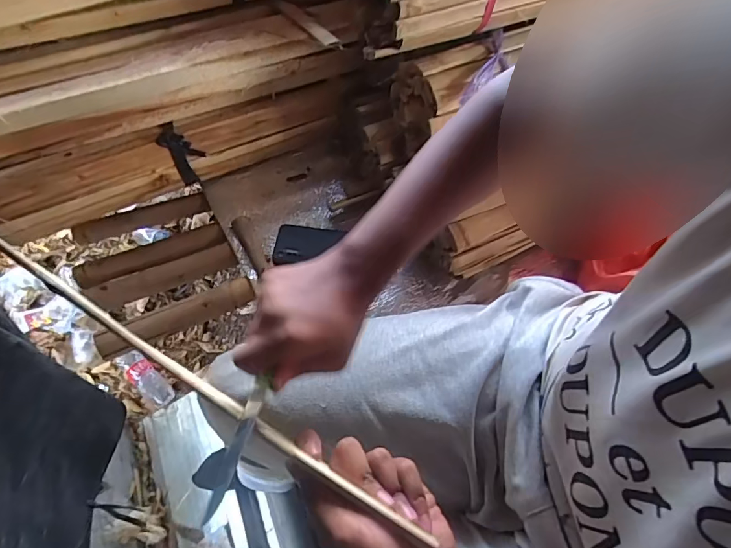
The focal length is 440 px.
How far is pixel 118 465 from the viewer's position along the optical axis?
3.460 ft

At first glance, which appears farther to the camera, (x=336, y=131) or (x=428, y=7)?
(x=336, y=131)

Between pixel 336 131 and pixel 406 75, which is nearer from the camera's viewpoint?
pixel 406 75

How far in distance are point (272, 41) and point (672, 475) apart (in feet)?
2.426

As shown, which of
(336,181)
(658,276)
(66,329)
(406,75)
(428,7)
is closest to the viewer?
(658,276)

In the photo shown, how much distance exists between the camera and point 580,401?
1.123 ft

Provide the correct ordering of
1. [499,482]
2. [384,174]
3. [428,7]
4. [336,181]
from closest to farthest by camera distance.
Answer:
[499,482] → [428,7] → [384,174] → [336,181]

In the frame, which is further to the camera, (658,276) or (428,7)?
(428,7)

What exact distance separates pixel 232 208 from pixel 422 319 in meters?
0.414

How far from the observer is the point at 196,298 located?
0.670m

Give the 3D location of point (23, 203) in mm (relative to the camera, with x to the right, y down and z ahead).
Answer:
(-502, -103, 644)

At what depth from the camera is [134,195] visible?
726 mm

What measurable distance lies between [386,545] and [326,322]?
0.153 m

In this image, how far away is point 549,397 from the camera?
40.6cm

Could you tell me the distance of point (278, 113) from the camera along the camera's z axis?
76.6 centimetres

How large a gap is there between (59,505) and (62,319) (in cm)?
81.8

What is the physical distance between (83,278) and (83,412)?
9.39 inches

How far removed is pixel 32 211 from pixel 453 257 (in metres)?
0.628

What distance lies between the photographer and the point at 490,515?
0.427 metres

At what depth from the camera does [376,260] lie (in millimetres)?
373

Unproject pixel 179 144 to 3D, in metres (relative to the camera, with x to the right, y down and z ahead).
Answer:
(-0.296, -0.207, 0.698)

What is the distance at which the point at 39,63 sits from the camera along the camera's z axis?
674 mm

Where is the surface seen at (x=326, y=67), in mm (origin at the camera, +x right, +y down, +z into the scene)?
(-69, -362, 767)
